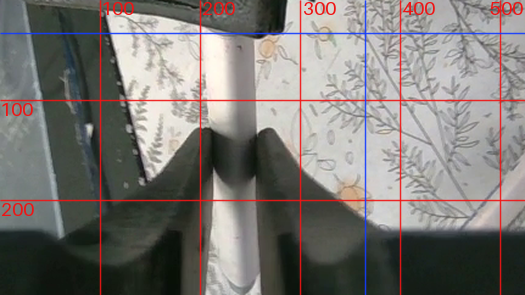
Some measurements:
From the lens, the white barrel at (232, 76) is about 133 millimeters away.
